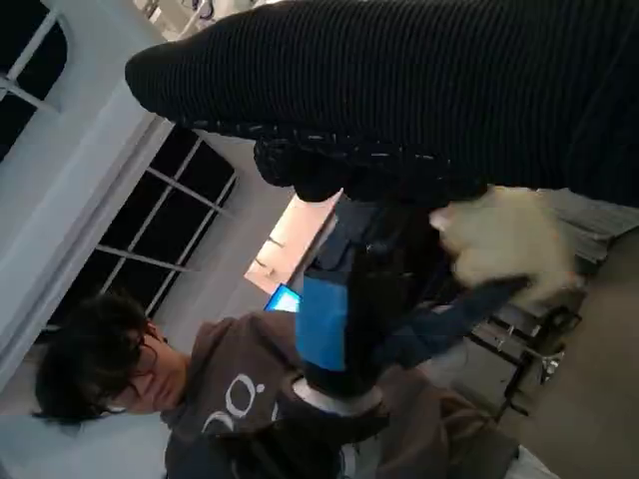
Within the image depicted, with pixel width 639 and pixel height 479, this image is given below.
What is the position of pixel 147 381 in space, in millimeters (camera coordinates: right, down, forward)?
(-272, 229, 636)

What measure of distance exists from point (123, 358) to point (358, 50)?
650 millimetres

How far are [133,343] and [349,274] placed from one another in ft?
1.83

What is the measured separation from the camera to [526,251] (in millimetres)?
194

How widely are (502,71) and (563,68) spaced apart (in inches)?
0.43

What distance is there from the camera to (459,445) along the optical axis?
0.56m

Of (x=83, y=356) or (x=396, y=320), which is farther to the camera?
(x=83, y=356)

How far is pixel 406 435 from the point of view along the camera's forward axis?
0.54 m

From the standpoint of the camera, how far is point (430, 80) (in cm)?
8.7

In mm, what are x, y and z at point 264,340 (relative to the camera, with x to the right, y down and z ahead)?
(-86, 162, 634)

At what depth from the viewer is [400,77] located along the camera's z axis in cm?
8.9

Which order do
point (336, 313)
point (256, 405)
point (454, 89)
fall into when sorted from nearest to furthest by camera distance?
point (454, 89) < point (336, 313) < point (256, 405)

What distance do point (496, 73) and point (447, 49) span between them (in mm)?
12

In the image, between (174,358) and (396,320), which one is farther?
(174,358)

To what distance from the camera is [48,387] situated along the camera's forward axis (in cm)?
59.9

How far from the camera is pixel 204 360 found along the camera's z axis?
68.5 centimetres

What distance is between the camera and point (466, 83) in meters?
0.09
